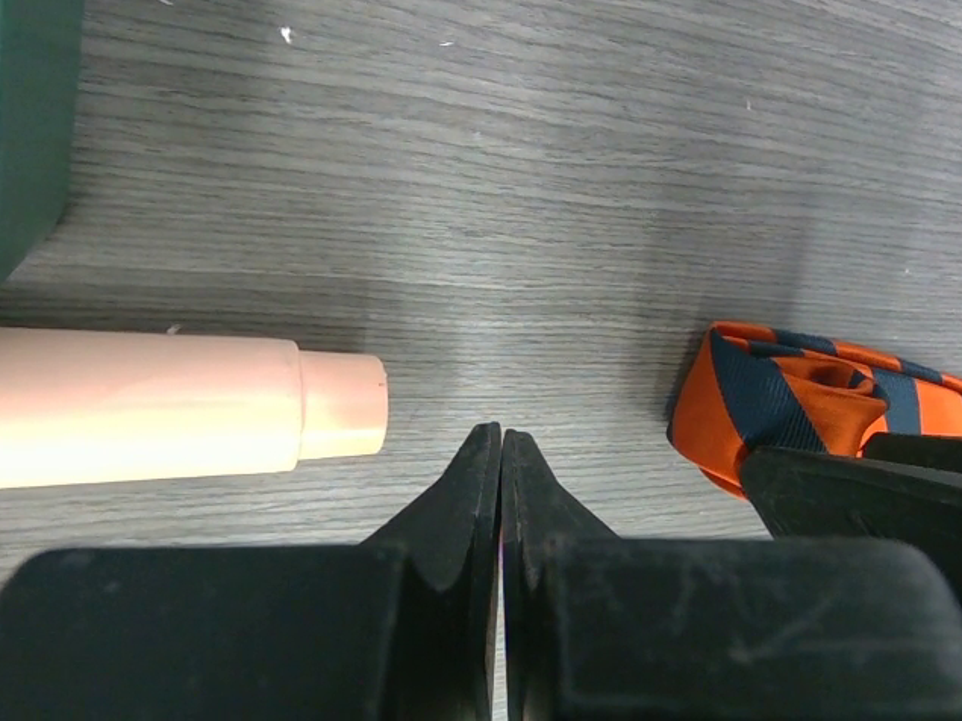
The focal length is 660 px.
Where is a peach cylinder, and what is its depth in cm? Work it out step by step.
Position in the image: (82, 406)
Edge pixels: (120, 333), (129, 479)
Size in pixels = √((129 − 120)² + (479 − 333)²) = 146 px
Physical size ≈ 3.0 cm
Depth = focal length × physical size ÷ size in pixels = 660 × 3.0 ÷ 146 = 13.6 cm
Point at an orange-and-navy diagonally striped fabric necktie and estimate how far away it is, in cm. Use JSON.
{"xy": [783, 388], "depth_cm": 18.4}
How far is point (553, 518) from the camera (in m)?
0.090
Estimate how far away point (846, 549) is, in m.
0.034
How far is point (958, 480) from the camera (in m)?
0.132
